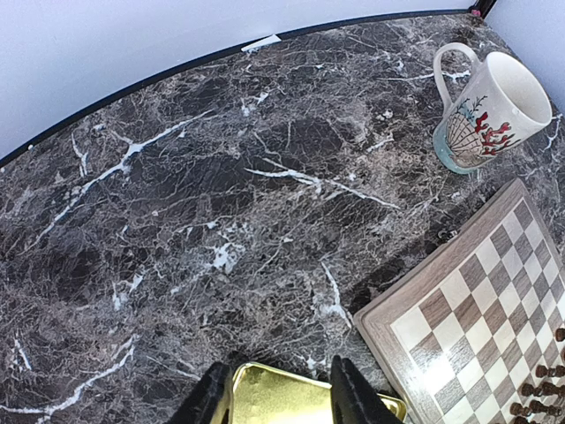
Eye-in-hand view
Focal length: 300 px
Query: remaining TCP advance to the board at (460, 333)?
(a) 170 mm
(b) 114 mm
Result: b
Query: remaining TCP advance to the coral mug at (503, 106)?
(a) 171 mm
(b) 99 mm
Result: a
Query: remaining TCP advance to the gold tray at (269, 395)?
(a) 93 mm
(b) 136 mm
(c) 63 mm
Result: a
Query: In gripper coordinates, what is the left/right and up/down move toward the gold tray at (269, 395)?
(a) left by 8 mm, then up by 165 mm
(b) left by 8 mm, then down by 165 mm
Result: b
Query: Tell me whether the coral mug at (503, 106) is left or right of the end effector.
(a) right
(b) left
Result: a
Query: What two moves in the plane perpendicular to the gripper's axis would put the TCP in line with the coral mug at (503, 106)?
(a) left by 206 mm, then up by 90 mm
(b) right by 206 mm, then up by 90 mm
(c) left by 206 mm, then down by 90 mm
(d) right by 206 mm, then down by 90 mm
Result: b
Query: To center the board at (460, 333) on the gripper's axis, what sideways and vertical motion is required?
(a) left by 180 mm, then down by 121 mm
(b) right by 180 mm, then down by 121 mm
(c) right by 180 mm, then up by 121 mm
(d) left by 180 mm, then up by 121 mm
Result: b
